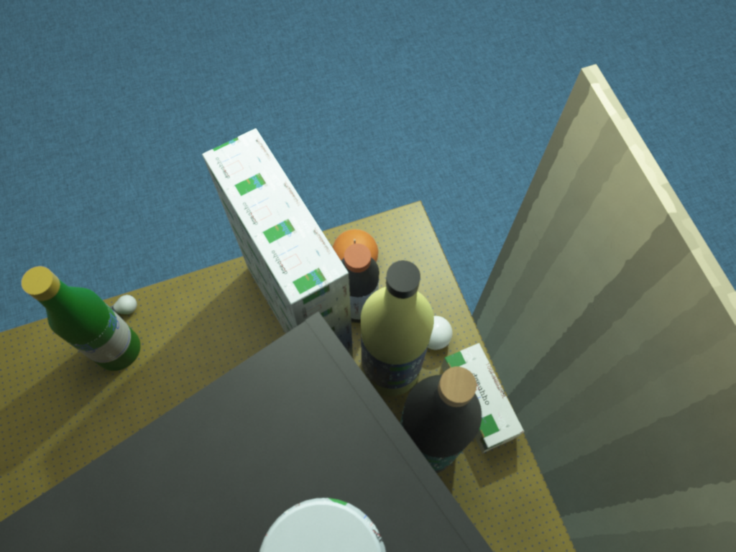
Would you say point (162, 19) or the bottle seen at (360, 277) is farther from the camera?
=> Looks like point (162, 19).
the depth at point (26, 103)? Use inches.
=> 75.5 inches.
Which is closer: point (292, 24), point (280, 351)?
=> It's point (280, 351).
Camera distance of point (39, 544)? Use inches.
=> It's about 20.2 inches away.
Which sits further from the lens, point (261, 344) or point (143, 548)?
=> Point (261, 344) is the more distant one.
What is the distance between point (26, 103) and the bottle seen at (360, 277), measured point to point? Use inches.
=> Estimated: 62.6 inches.
